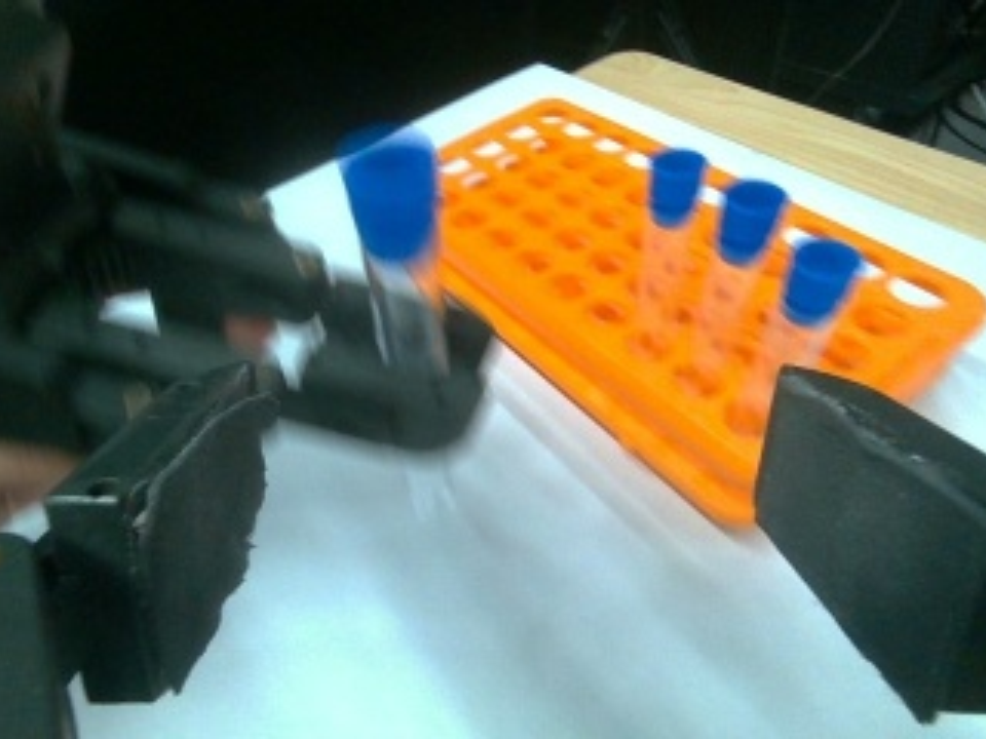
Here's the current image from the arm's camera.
(1) Depth to the orange rack, please.
A: 24.0 inches
B: 13.1 inches
Solution: B
(2) the blue cap @ (753, 198) how wide
Measure in inches.
Solution: 0.5 inches.
(3) Length of the blue cap @ (753, 198) (longest side) (inches)?
Solution: 0.8 inches.
(4) Any idea how far the orange rack @ (546, 177) is from the blue-capped tube @ (676, 173)?
A: 3.0 inches
B: 0.8 inches
C: 1.6 inches
D: 5.9 inches
Solution: D
